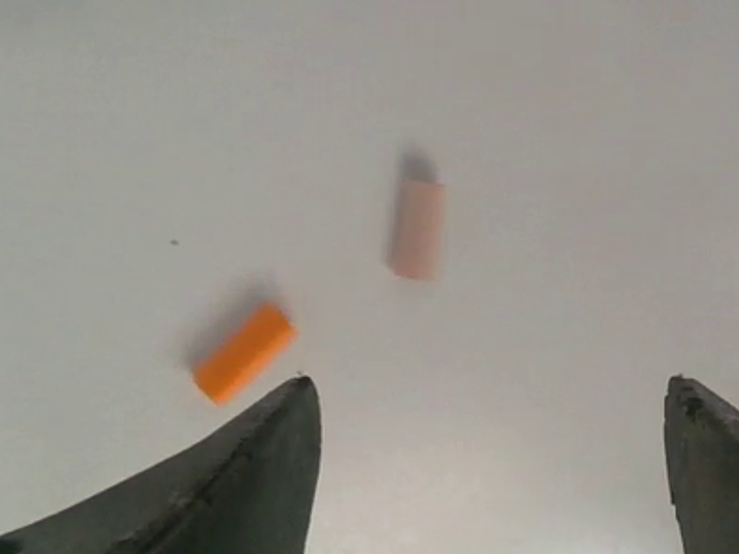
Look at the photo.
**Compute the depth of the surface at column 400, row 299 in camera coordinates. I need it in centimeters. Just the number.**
25.8

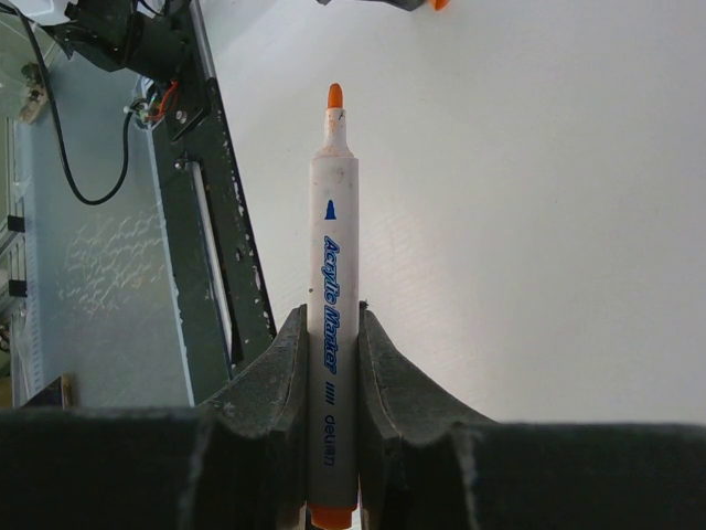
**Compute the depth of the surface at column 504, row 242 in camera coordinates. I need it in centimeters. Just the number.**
31.1

